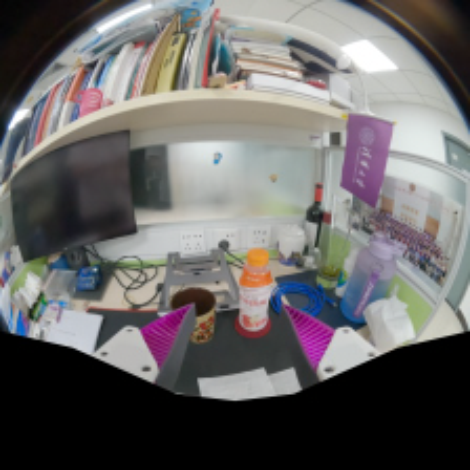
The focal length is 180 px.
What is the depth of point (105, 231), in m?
0.456
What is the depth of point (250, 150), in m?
0.550
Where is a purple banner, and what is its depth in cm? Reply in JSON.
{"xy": [370, 137], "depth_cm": 26.5}
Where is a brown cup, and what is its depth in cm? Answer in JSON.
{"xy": [204, 303], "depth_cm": 37.4}
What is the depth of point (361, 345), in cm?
6.4
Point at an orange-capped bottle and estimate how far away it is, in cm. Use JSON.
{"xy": [254, 282], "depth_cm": 31.5}
